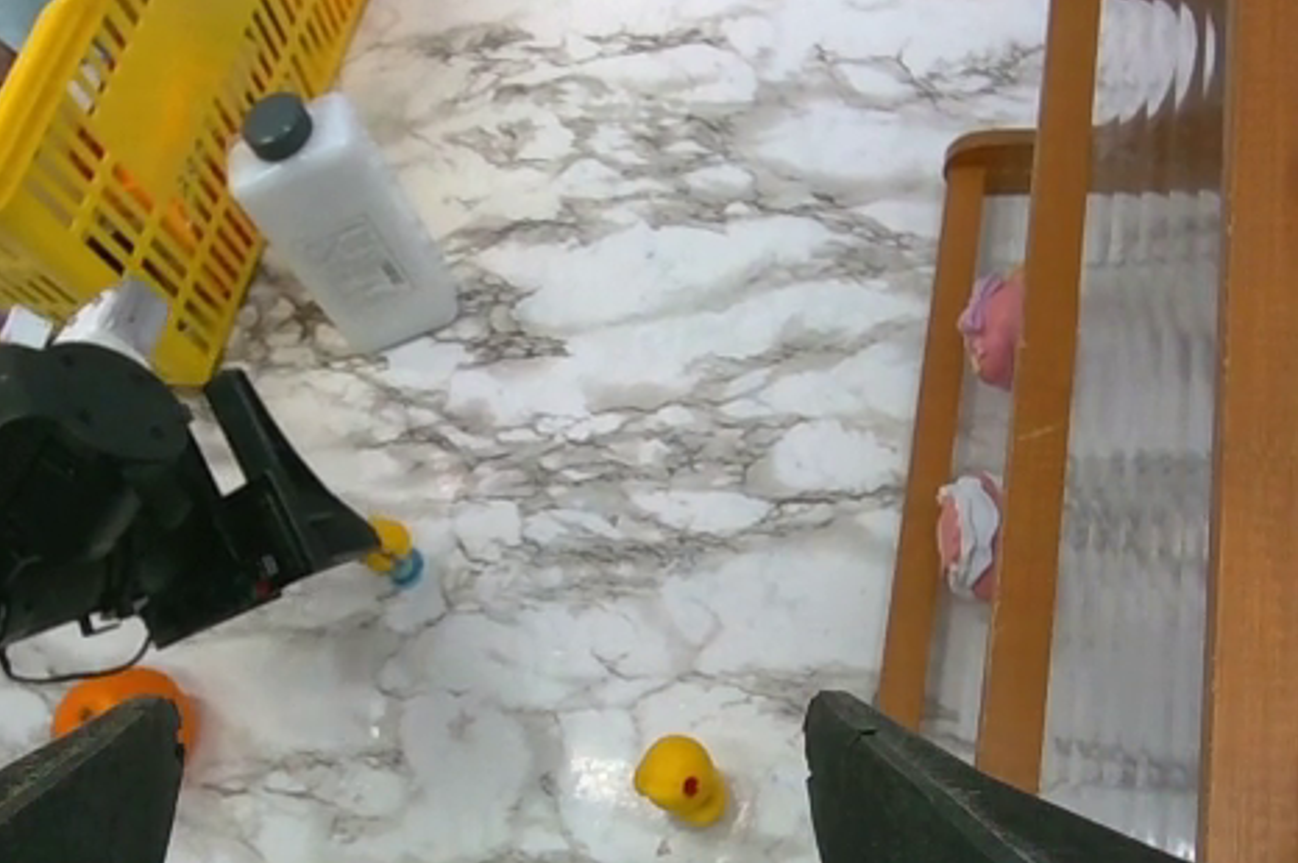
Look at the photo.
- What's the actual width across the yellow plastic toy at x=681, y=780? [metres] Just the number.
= 0.033
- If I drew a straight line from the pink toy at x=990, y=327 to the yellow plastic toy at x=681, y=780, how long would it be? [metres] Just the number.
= 0.258
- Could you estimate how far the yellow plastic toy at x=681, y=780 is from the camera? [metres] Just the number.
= 0.496
